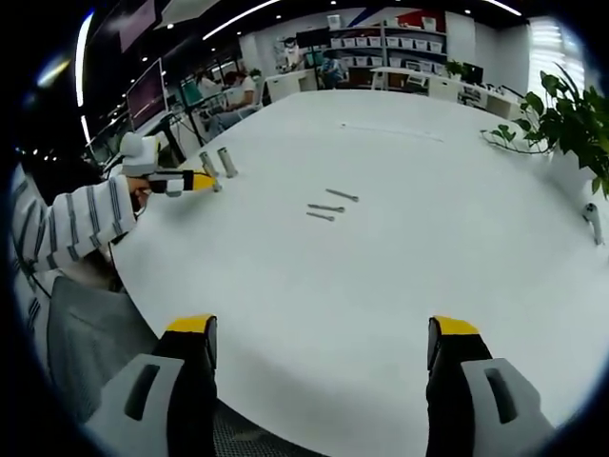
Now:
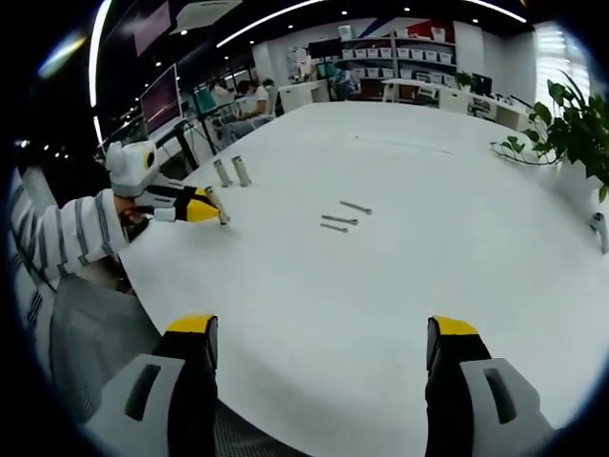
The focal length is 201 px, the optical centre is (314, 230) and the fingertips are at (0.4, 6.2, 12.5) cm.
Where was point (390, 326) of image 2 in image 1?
[382, 319]
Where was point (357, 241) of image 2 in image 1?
[344, 230]
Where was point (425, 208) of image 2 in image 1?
[414, 195]
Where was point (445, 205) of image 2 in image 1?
[434, 192]
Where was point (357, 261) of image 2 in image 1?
[345, 250]
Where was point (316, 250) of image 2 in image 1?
[303, 240]
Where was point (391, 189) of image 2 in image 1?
[378, 177]
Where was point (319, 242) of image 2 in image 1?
[307, 233]
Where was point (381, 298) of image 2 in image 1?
[371, 289]
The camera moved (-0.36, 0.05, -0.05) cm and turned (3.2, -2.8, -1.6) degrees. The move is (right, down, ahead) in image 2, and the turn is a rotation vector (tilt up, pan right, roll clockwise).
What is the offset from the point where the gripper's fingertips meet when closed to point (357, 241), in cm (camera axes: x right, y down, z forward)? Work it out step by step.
Same point in image 1: (344, 230)
Lens distortion: small
Corrected for the turn = (344, 230) rotated by (-3.2, 2.8, 1.6) degrees = (354, 242)
Disparity in x = 354 − 357 = -3 px, too small to triangulate
Estimated depth ≈ 24.6 cm
Right of the camera = (x − centre x) × depth / focal length = (357 − 314) × 24.6 / 201 = 5.3 cm
Down from the camera = (y − centre y) × depth / focal length = (241 − 230) × 24.6 / 201 = 1.3 cm
Offset = (right, down, depth) − fingertips = (5.3, 1.3, 24.6) − (0.4, 6.2, 12.5) = (4.9, -4.9, 12.1) cm
Would the fingertips close on that exact spot? no
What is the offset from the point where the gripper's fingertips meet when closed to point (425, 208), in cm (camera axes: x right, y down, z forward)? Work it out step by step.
Same point in image 1: (414, 195)
Lens distortion: too large to triangulate
Estimated depth ≈ 26.5 cm
Right of the camera ≈ 16.5 cm
Down from the camera ≈ -3.4 cm
Offset = (right, down, depth) − fingertips = (16.5, -3.4, 26.5) − (0.4, 6.2, 12.5) = (16.1, -9.6, 14.0) cm
Would the fingertips close on that exact spot? no
